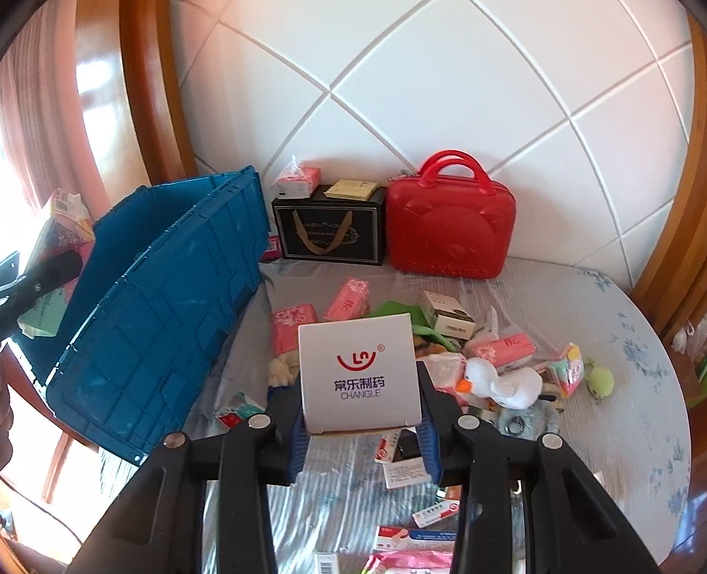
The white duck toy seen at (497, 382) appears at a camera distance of 32.8 cm.
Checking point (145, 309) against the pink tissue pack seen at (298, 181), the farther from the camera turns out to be the pink tissue pack seen at (298, 181).
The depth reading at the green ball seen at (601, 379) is 39.5 cm.
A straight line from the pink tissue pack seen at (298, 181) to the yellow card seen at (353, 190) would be 13.6 cm long.
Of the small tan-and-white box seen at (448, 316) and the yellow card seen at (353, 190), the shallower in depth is the small tan-and-white box.
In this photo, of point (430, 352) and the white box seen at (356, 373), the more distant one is point (430, 352).
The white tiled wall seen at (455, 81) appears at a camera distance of 50.5 cm.
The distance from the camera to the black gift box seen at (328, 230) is 71.3 cm.
